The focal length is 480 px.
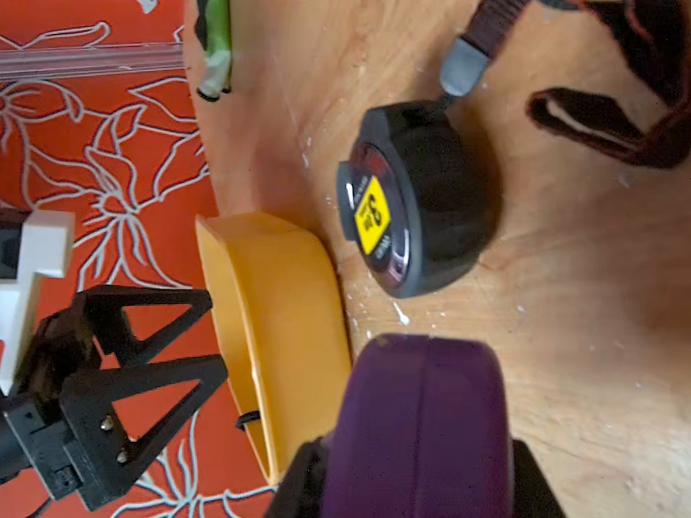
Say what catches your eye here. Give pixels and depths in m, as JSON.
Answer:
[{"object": "purple tape measure", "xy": [413, 431], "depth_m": 0.078}]

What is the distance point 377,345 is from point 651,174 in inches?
2.89

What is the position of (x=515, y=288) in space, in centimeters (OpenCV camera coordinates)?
(5.9, 0.9, 16.1)

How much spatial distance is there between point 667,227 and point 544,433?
8.9 cm

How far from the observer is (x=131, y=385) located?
1.059 ft

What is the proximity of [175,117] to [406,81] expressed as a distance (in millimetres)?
841

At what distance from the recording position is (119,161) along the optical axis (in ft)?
2.987

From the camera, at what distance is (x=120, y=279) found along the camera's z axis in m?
0.890

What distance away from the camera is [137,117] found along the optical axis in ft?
3.041

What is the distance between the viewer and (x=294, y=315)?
32.3 centimetres

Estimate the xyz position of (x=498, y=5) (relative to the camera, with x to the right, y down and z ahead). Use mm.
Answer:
(43, -67, 125)

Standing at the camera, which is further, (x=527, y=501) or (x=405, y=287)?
(x=405, y=287)

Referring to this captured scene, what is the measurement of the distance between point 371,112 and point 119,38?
87.2cm

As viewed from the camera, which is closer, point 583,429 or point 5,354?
point 583,429

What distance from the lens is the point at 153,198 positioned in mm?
918

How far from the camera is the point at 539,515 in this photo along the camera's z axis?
76 mm

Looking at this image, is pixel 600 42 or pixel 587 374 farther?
pixel 587 374

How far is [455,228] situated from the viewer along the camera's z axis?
146 millimetres
